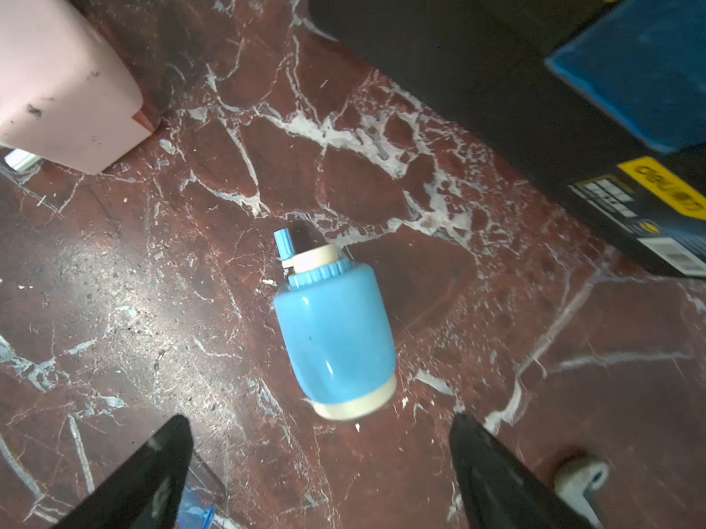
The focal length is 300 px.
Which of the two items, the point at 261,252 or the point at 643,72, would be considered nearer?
the point at 643,72

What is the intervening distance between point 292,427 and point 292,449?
0.02 meters

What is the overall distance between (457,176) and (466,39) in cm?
9.5

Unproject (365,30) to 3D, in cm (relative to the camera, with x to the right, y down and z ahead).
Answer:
(0.7, -14.0, 19.0)

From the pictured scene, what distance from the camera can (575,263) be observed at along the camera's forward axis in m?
0.26

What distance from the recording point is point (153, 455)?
0.235 ft

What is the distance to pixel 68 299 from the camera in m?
0.19

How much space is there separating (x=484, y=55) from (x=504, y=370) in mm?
205

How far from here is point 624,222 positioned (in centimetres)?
22.1

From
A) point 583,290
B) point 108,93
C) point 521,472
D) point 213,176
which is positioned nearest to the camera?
point 521,472

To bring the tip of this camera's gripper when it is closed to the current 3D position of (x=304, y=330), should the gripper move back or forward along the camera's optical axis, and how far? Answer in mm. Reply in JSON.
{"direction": "forward", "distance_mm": 45}

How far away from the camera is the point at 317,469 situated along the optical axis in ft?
0.75

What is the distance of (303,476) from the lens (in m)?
0.23

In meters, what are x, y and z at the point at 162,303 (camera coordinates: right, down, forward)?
(-0.140, 0.026, 0.204)

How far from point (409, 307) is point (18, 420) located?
0.30 m

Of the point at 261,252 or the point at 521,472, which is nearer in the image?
the point at 521,472

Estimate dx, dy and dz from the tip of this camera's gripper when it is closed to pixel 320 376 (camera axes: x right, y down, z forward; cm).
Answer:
(-0.6, 0.1, 4.8)

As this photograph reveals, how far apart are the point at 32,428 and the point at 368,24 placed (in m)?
0.35

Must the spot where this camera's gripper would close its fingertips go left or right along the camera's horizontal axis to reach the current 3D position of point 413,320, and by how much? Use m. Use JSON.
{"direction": "right", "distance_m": 0.055}

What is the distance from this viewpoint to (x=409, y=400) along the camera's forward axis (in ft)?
0.78

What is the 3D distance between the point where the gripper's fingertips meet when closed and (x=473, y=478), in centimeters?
4.4

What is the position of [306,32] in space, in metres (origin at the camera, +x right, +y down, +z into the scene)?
(-0.036, -0.161, 0.217)

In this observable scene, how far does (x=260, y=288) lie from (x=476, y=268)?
0.546ft

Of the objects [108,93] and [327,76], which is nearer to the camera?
[108,93]

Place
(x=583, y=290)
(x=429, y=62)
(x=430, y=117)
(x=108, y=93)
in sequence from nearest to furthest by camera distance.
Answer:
(x=108, y=93)
(x=429, y=62)
(x=430, y=117)
(x=583, y=290)

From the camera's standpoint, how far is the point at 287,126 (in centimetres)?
21.6

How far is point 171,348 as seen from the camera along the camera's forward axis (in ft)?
0.68
